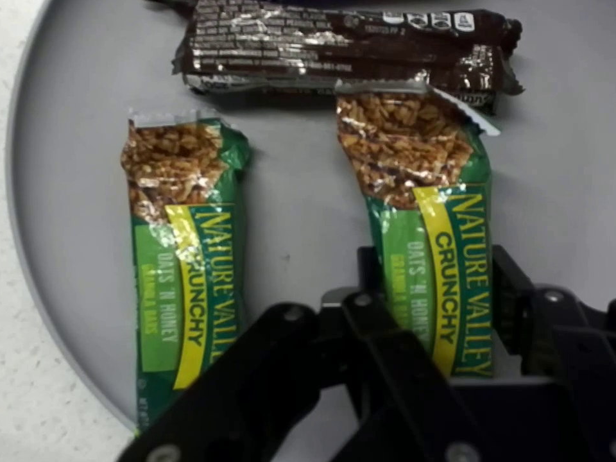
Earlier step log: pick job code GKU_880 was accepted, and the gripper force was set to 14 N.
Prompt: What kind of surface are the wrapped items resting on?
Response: A round grey plate or tray

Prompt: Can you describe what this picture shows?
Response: A black robotic gripper is positioned at a green Nature Valley granola bar, with another green one to its left and a dark brown wrapper behind, all on a grey round surface.

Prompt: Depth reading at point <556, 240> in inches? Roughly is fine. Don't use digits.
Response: seven inches

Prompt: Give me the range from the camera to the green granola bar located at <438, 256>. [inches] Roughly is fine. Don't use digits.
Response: six inches

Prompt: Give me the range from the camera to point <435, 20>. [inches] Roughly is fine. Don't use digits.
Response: six inches

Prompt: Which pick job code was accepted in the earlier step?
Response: The accepted pick job code was GKU_880.

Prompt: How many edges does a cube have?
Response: Twelve edges

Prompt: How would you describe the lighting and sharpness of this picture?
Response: The lighting is bright enough to cause shiny reflections on the wrappers, and the picture is a little soft.

